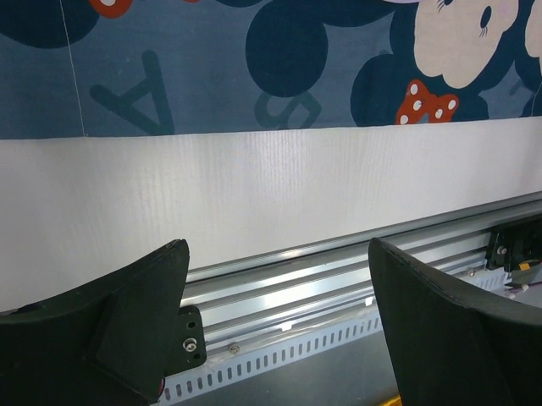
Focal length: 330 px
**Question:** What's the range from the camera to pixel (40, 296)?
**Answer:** 25.7cm

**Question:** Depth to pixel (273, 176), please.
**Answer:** 29.7cm

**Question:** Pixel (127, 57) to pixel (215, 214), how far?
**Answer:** 13.6cm

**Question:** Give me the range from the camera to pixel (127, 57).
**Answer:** 22.0cm

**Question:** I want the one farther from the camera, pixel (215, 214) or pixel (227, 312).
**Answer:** pixel (227, 312)

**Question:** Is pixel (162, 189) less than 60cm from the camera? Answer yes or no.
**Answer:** yes

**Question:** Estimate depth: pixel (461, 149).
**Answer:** 37.8cm

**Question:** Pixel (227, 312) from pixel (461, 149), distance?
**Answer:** 31.8cm

